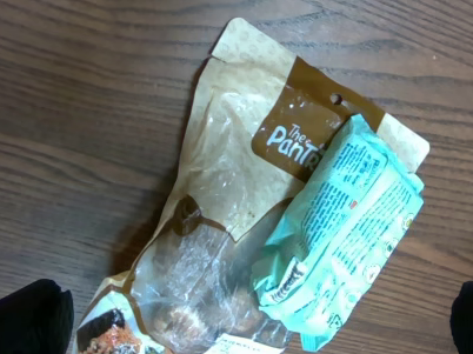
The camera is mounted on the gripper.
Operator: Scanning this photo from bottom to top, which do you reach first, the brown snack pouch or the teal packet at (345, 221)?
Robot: the teal packet
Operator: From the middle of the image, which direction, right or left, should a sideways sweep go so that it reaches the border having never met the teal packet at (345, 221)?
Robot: left
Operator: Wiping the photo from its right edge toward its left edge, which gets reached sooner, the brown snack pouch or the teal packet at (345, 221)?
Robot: the teal packet
